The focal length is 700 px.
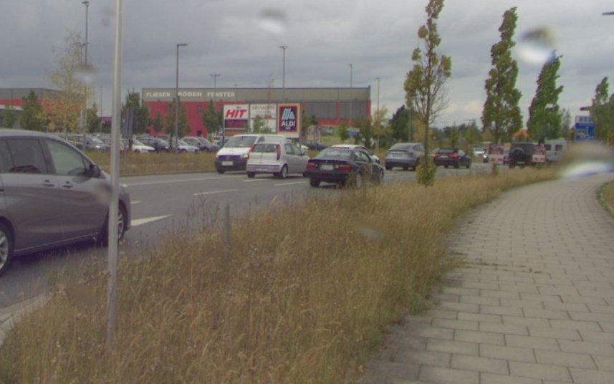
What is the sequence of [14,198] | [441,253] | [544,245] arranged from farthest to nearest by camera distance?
[544,245]
[441,253]
[14,198]

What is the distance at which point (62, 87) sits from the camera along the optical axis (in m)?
36.1

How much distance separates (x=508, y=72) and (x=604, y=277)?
24932 millimetres

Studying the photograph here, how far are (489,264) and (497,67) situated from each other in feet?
80.7

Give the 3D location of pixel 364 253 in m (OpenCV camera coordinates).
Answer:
(0.57, 0.62, 7.95)

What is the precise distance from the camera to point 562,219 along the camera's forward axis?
1541cm

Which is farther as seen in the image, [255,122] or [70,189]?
[255,122]

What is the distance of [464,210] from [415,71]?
5.91m

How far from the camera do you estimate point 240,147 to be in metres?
34.0

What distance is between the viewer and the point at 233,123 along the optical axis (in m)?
63.2

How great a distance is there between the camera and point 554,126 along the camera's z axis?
138ft

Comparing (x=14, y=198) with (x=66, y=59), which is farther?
(x=66, y=59)

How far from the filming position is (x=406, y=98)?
21.5m

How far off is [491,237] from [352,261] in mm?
4318

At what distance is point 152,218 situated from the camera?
43.2ft

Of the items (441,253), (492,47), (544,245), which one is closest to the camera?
(441,253)

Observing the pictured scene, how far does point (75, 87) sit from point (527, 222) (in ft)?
91.3

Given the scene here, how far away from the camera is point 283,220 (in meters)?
10.4

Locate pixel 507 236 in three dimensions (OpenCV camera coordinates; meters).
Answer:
(3.08, 0.64, 12.24)

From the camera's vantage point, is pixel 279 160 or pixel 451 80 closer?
pixel 451 80

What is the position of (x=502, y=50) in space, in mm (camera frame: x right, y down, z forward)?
(8264, -5998, 32711)

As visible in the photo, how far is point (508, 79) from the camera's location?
32286 millimetres

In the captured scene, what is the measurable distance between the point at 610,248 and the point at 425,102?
1027cm
